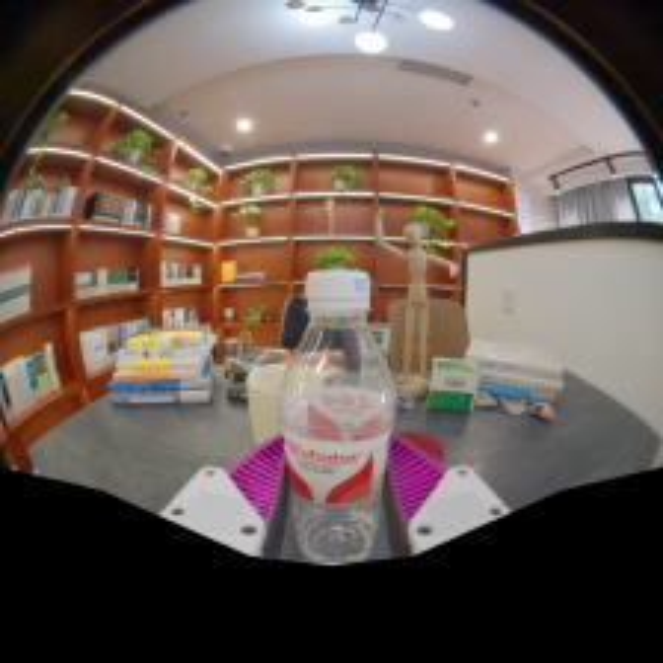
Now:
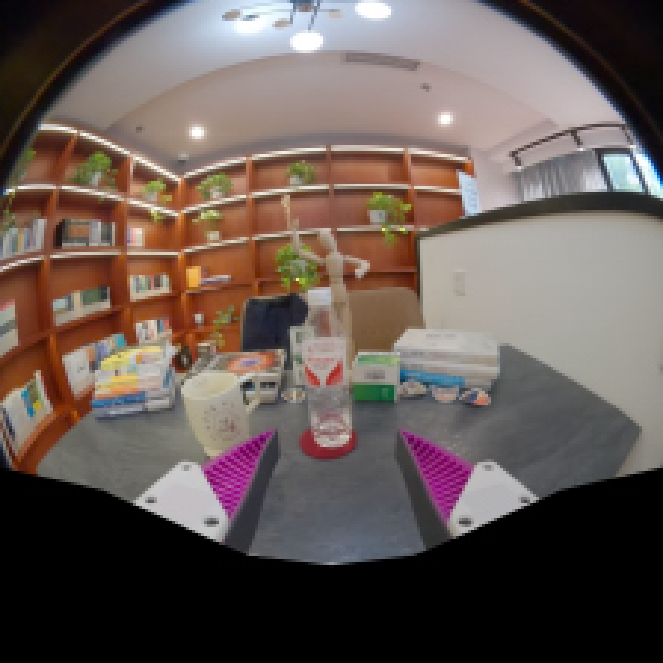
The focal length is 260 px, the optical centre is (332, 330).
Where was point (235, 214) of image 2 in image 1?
[276, 212]
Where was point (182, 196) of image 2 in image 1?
[222, 189]
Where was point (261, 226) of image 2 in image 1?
[302, 227]
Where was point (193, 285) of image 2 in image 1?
[226, 279]
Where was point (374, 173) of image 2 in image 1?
[418, 185]
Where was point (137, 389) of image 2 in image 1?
[170, 376]
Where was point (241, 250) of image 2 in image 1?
[279, 249]
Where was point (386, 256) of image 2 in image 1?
hidden
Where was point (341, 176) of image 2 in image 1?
[386, 185]
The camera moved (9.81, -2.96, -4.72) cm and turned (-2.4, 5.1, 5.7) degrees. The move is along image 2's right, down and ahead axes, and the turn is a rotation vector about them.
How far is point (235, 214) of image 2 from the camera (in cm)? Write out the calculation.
Match in image 1: (276, 212)
Lens distortion: too large to triangulate
Estimated depth ≈ 233.3 cm
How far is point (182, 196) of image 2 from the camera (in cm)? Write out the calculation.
Match in image 1: (222, 189)
Lens distortion: too large to triangulate
Estimated depth ≈ 210.8 cm
